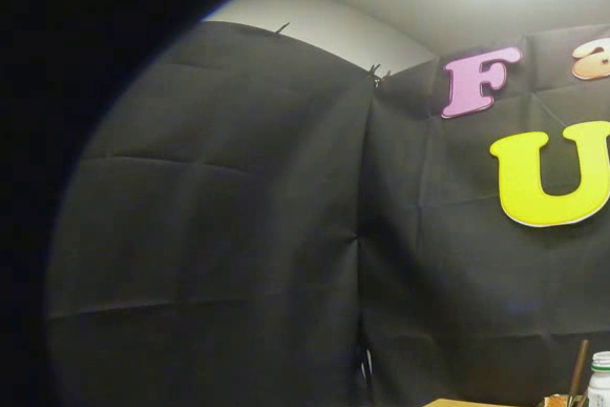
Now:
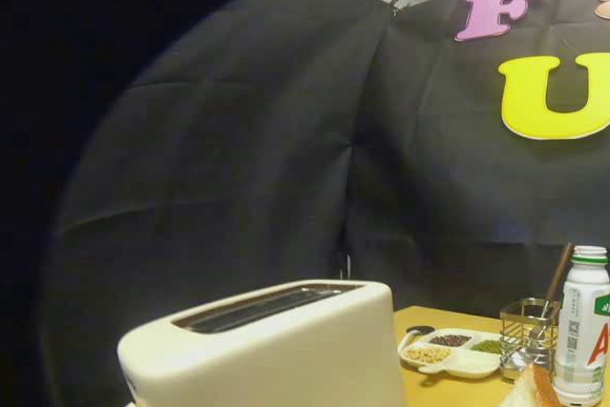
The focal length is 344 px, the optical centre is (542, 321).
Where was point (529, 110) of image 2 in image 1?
[527, 196]
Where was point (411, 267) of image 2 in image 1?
[433, 363]
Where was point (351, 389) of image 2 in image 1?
out of view
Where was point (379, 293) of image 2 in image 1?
out of view
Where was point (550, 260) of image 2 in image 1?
[568, 351]
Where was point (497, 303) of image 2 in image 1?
[521, 389]
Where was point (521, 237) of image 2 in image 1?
[536, 325]
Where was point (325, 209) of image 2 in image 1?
[342, 304]
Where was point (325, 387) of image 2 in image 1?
out of view
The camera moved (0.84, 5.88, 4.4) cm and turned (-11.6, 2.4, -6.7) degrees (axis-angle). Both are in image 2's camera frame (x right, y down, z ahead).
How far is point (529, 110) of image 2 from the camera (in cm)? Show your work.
In image 1: (527, 196)
Lens distortion: too large to triangulate
Estimated depth ~ 66.6 cm
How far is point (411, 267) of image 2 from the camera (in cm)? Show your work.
In image 1: (433, 363)
Lens distortion: too large to triangulate
Estimated depth ~ 83.0 cm
